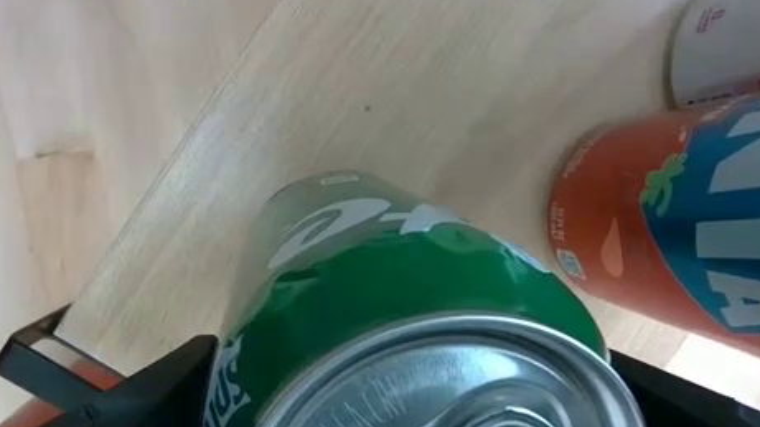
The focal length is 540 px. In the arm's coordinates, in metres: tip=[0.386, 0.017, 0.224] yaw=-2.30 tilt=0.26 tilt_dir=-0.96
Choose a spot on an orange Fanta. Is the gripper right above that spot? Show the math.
Orange Fanta: pixel (719, 228)
Going straight down, the gripper lands at: (405, 362)
Error right in the picture: about 0.067 m
Error up in the picture: about 0.027 m
Picture right, in the arm's axes = (cos(yaw), sin(yaw)) = (cos(-2.30), sin(-2.30)) = (-0.666, -0.746)
Picture up, in the arm's axes = (-sin(yaw), cos(yaw)) = (0.746, -0.666)
Move = error right * picture right + error up * picture up = 0.067 * (-0.666, -0.746) + 0.027 * (0.746, -0.666) = (-0.024, -0.068) m
Goal = tip + move = (0.386, 0.017) + (-0.024, -0.068) = (0.362, -0.051) m
Distance to move = sqrt((-0.024)^2 + (-0.068)^2) = 0.072 m
Lined up (within 0.02 m)? 0.072 >= 0.02, so no
